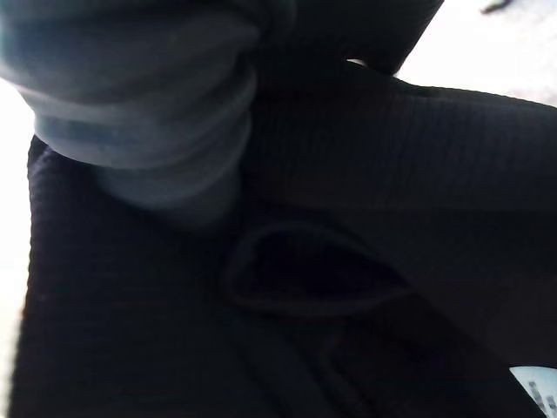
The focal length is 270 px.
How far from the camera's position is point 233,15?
0.161ft

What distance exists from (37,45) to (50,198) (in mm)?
33

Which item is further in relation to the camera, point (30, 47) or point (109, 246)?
point (109, 246)

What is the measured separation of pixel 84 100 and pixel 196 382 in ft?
0.17

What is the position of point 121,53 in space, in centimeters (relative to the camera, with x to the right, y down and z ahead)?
(-2.0, -2.3, 3.7)

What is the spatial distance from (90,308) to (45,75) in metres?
0.04

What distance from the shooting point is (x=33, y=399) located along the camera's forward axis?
0.04m

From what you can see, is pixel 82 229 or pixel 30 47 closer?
pixel 30 47

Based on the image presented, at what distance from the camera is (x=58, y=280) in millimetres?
51

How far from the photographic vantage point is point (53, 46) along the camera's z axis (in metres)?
0.04

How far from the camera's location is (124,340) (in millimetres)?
49

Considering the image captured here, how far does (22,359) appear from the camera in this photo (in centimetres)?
4.5

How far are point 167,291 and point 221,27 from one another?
49 mm

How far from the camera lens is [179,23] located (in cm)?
3.8

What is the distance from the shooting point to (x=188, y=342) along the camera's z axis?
0.174 feet

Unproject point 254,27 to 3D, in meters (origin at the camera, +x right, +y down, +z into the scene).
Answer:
(-0.003, -0.034, 0.047)

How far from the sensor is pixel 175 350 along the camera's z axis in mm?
51

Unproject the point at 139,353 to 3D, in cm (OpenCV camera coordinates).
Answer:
(-2.3, 2.4, 4.9)
